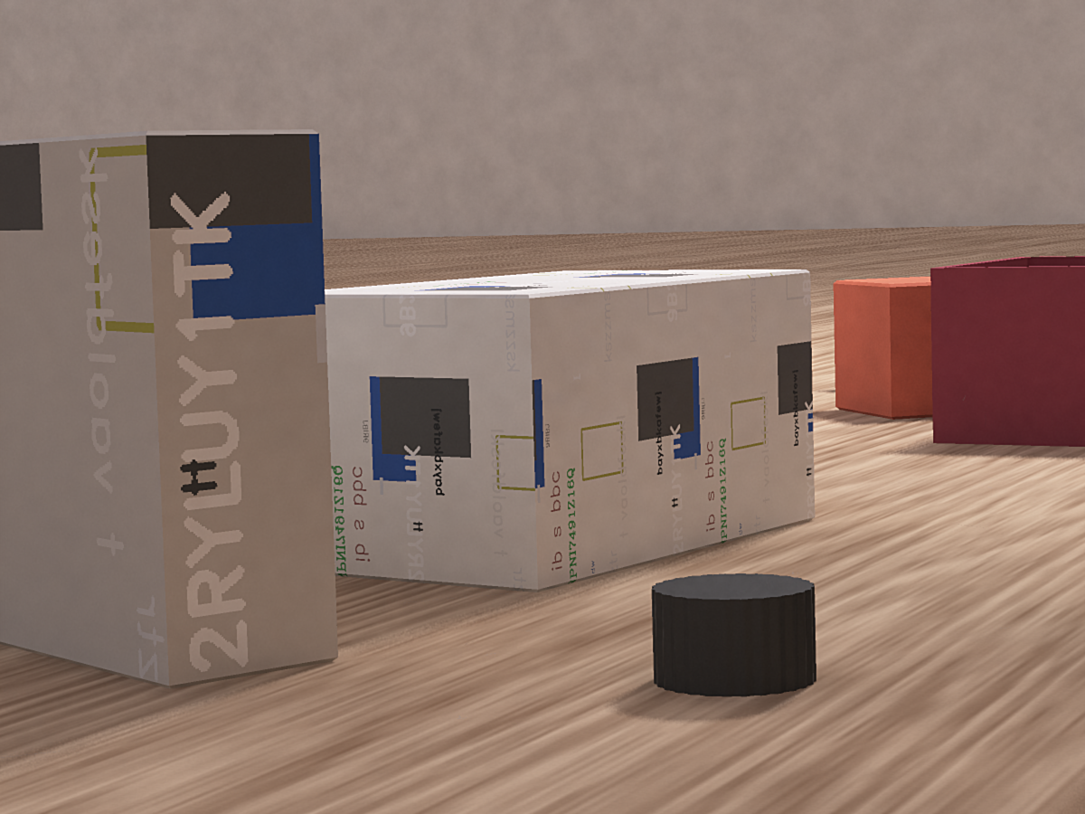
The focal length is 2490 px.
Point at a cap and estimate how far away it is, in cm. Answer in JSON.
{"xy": [734, 634], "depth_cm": 41.6}
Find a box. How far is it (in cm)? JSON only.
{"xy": [565, 421], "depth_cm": 53.6}
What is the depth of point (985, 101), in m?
4.243
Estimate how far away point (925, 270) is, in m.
2.291
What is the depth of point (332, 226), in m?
4.827
